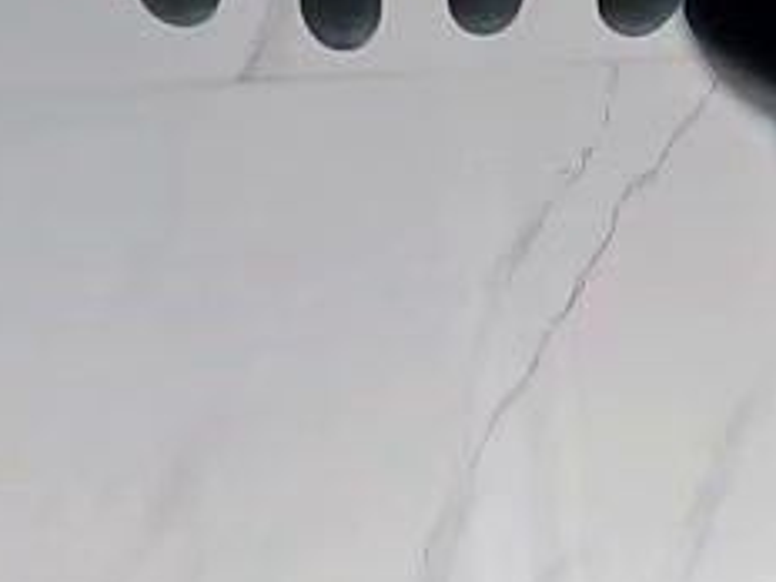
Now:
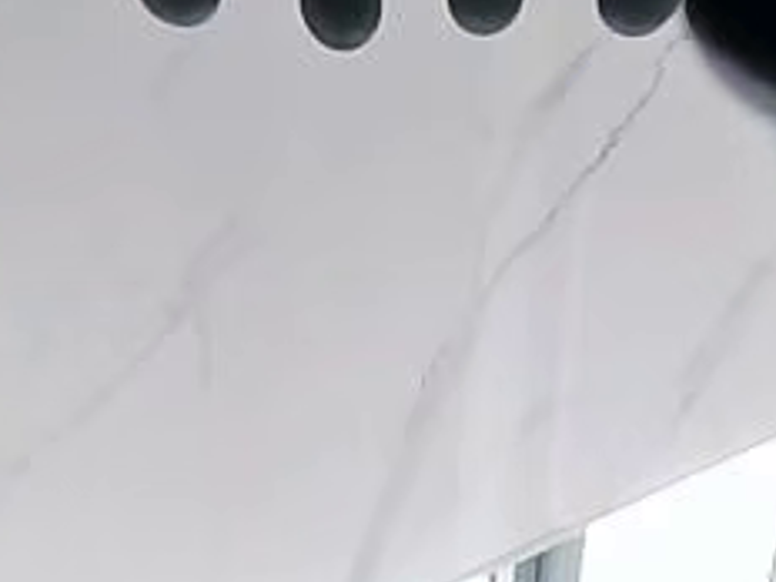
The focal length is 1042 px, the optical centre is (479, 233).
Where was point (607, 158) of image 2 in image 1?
[582, 299]
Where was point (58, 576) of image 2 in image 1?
out of view
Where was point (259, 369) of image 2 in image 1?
[254, 562]
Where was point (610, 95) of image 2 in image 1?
[575, 236]
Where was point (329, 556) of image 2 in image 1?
out of view
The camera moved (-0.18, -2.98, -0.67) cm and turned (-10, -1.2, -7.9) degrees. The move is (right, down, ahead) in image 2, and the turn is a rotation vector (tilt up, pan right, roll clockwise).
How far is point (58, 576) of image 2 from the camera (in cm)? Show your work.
In image 1: out of view, so can't triangulate
Depth by eye ≈ 94.3 cm
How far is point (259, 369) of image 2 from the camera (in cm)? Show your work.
In image 1: (254, 562)
Lens distortion: small
Corrected for the turn = (254, 562) rotated by (10, 1.2, 7.9) degrees = (255, 339)
Disparity in y = 339 - 369 = -30 px
Pixels from centre = 339 - 233 = 106 px
Depth = (focal length × move down - pixels from centre × move ahead) / disparity = (1042 × (-2.98) - 106 × (-0.67)) / (-30) = (-3105.16 - (-71.02)) / (-30) = -3034.14 / (-30) = 101.1 cm
